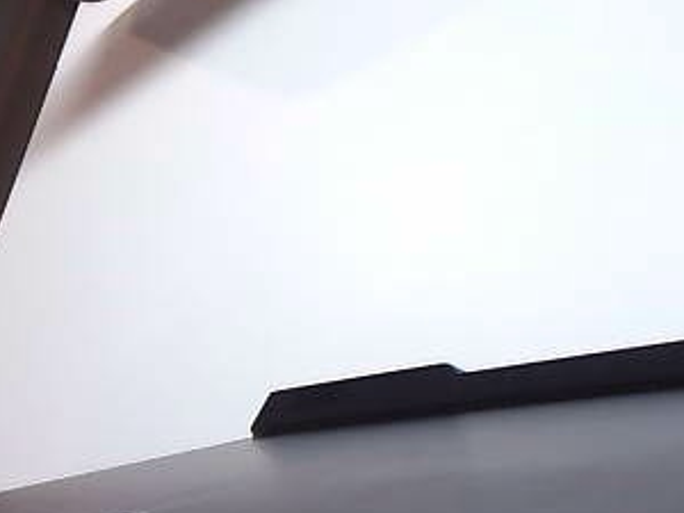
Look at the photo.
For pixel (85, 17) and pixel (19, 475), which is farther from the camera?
Pixel (85, 17) is deeper.

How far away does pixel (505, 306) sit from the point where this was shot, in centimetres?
36.6 cm, roughly.

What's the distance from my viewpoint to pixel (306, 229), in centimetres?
I'd estimate 49.6 cm.

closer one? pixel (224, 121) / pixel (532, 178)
The nearer one is pixel (532, 178).

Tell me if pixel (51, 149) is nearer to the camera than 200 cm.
yes

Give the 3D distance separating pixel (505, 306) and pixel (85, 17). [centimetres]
approx 70.9 cm

